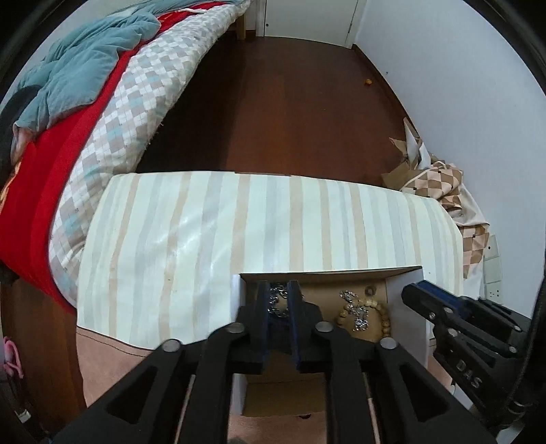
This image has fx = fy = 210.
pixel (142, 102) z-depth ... 296 mm
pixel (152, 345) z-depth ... 181 mm
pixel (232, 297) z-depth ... 144 mm
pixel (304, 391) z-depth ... 180 mm
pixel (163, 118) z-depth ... 358 mm
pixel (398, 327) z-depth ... 189 mm
